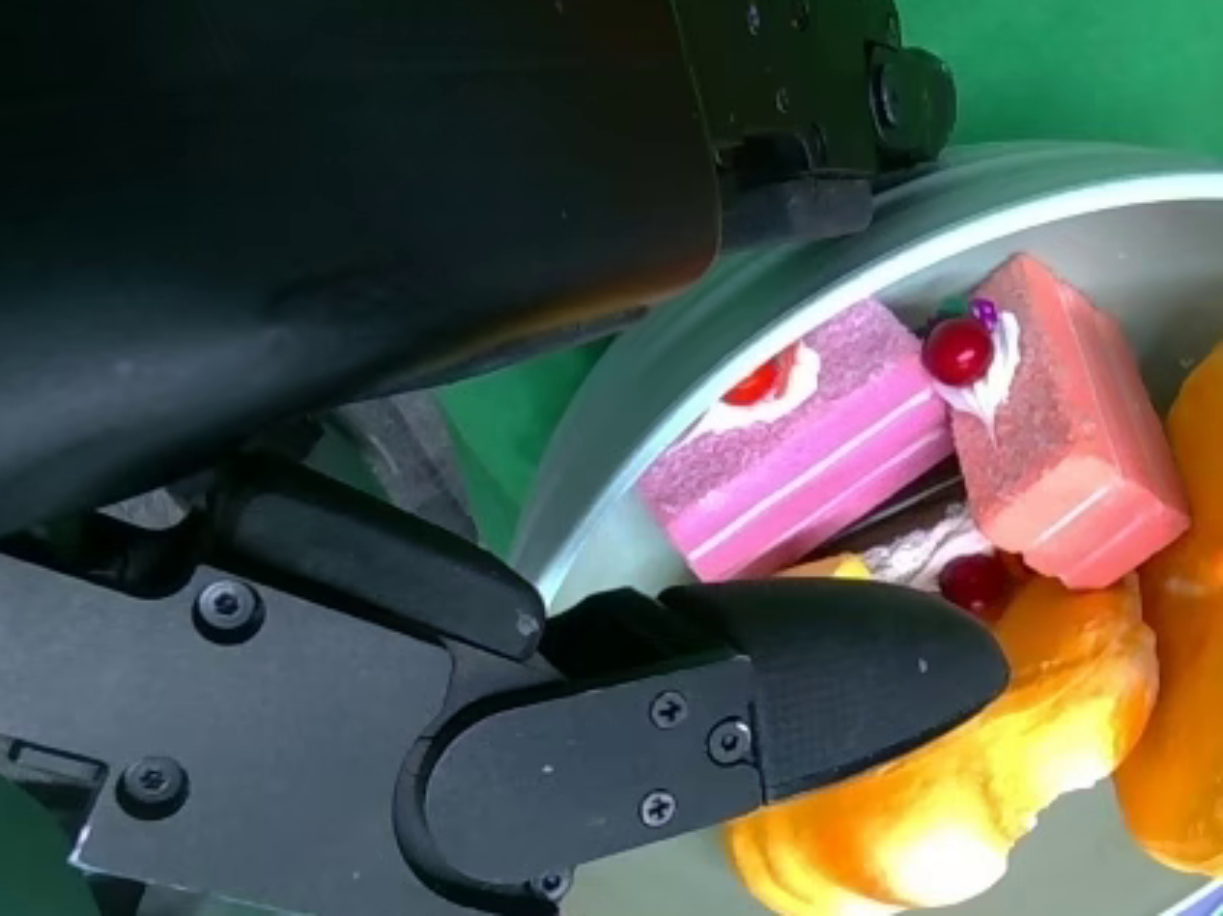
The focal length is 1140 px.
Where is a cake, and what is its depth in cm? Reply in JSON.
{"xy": [1073, 427], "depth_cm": 19.6}
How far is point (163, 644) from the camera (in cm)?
9.6
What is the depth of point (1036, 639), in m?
0.222
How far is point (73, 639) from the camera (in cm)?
9.1
